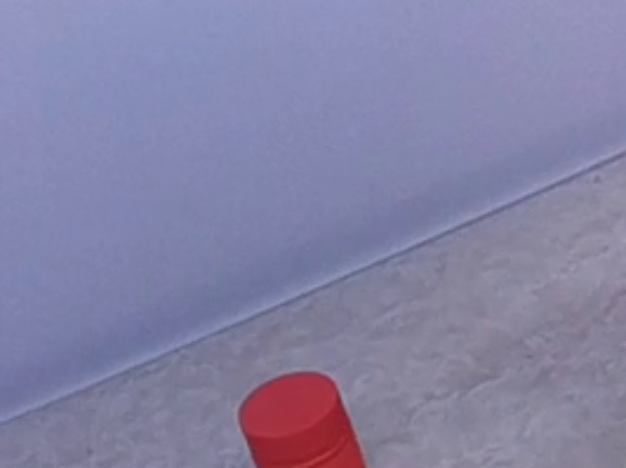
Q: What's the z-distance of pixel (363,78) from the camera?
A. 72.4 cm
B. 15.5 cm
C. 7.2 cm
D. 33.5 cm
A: A. 72.4 cm
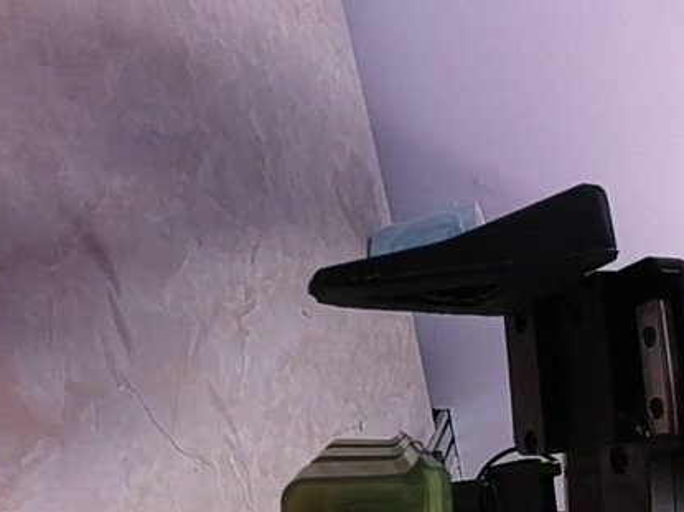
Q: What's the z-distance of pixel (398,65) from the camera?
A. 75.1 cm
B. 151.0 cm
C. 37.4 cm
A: A. 75.1 cm
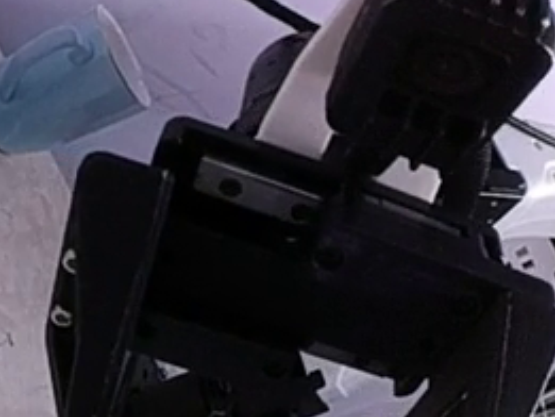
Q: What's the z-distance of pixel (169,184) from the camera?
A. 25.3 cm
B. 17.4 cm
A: B. 17.4 cm
